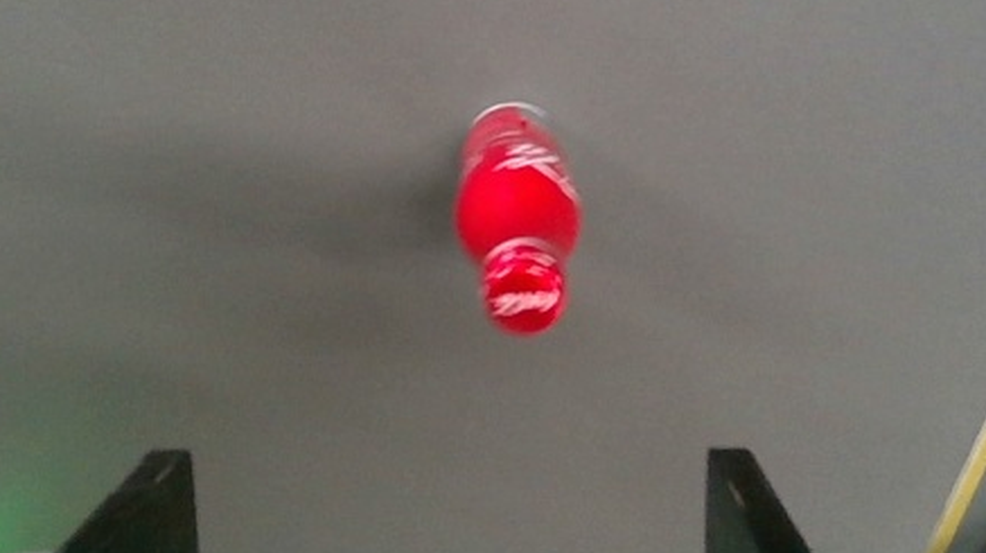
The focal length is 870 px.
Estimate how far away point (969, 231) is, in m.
0.47
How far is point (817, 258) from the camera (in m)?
0.47
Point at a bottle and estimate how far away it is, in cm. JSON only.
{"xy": [517, 208], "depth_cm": 33.4}
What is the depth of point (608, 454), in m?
0.51
